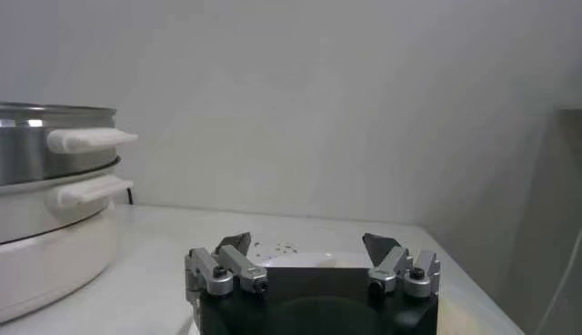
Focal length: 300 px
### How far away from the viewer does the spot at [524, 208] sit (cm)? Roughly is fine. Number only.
61

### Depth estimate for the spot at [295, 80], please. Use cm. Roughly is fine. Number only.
61

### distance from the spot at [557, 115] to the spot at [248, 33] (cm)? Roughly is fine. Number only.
62

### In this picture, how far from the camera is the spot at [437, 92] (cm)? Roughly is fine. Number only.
59

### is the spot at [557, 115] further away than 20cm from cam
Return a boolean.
true

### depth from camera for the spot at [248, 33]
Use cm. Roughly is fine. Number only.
61

